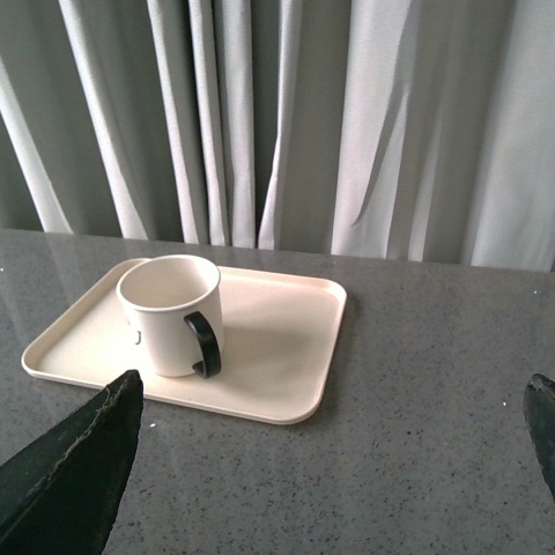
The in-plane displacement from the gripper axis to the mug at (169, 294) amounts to 13.6 cm left and 17.1 cm down.
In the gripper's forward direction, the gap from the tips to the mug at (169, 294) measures 31.7 cm.
